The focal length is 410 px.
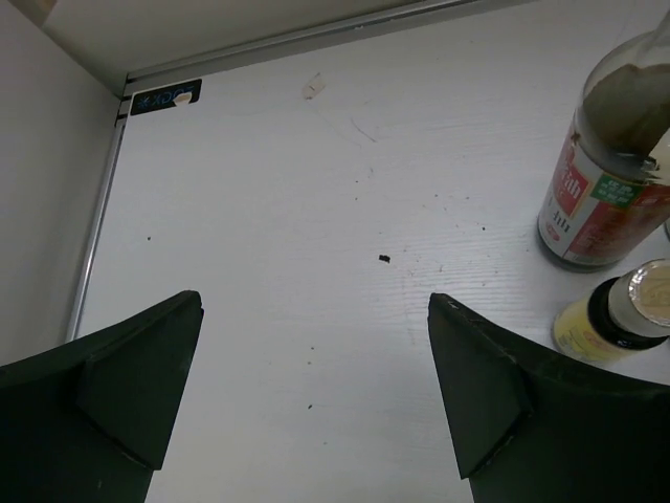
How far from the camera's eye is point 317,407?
1.134 ft

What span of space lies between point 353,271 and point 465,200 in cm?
11.5

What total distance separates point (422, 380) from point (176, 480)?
24.3 centimetres

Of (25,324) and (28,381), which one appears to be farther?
(25,324)

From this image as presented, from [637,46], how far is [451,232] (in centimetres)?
19.2

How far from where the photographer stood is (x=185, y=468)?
1.219 ft

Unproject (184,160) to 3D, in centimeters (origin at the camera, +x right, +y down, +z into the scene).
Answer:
(-16.7, -11.1, 48.1)

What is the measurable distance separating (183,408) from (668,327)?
0.374m

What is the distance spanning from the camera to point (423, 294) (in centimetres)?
34.2

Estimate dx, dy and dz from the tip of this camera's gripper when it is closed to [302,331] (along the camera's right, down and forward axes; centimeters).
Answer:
(-1.7, 5.2, 22.0)

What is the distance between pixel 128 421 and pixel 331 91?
403 millimetres

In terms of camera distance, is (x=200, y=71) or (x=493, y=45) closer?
(x=493, y=45)

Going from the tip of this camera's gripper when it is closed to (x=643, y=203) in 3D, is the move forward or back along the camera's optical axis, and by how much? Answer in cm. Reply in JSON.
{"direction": "forward", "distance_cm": 3.7}

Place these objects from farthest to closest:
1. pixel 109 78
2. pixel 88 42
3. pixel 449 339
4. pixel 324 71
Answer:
1. pixel 109 78
2. pixel 88 42
3. pixel 324 71
4. pixel 449 339

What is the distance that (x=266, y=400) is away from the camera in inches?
14.30

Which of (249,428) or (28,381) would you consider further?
(249,428)

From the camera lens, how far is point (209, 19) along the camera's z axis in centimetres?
48.1

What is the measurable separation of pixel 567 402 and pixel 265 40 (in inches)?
20.90

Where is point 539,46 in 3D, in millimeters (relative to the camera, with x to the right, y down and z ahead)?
(193, -189, 369)

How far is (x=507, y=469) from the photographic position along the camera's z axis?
3.31 inches

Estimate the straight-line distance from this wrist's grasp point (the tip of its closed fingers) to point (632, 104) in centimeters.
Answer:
15.0

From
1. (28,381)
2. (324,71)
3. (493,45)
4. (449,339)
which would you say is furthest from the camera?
(324,71)

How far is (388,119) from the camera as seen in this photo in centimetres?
40.1

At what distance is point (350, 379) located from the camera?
1.125 feet

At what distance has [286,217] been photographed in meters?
0.409

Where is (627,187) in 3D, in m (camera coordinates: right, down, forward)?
(0.132, -0.030, 0.178)

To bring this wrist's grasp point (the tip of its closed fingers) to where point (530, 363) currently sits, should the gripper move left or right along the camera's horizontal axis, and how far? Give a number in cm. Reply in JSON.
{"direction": "right", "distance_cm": 4.7}
